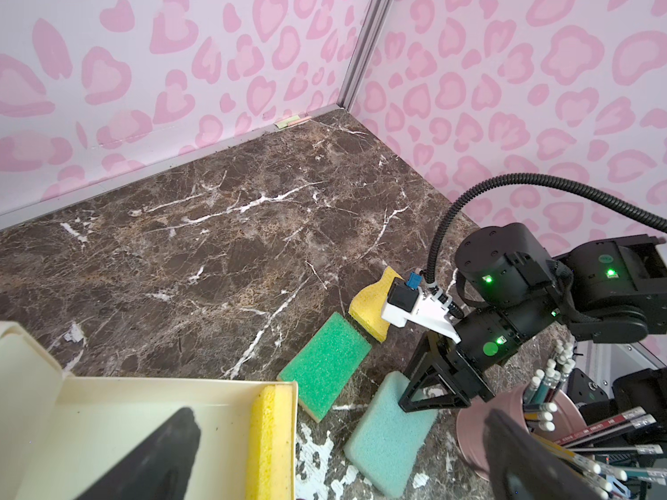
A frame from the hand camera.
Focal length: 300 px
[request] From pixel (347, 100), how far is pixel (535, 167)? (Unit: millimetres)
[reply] 474 mm
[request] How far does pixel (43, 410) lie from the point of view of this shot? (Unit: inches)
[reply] 6.4 in
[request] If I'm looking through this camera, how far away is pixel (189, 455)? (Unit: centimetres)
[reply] 8.9 cm
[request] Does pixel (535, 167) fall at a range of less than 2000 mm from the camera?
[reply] yep
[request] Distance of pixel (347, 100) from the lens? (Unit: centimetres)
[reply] 79.4 cm
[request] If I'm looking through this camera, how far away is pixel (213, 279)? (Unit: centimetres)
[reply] 40.0 cm
